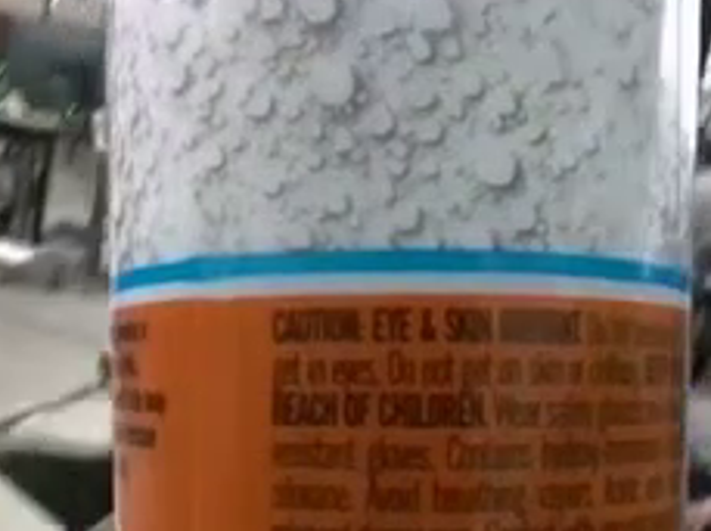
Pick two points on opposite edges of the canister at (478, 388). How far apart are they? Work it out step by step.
Physical size: about 4.1 cm
Endpoints: (113, 381), (681, 393)
Apparent size = sqrt((681 - 113)^2 + (393 - 381)^2) = 568 px
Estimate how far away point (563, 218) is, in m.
0.065
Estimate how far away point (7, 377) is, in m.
4.003
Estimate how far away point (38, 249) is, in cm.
566.7
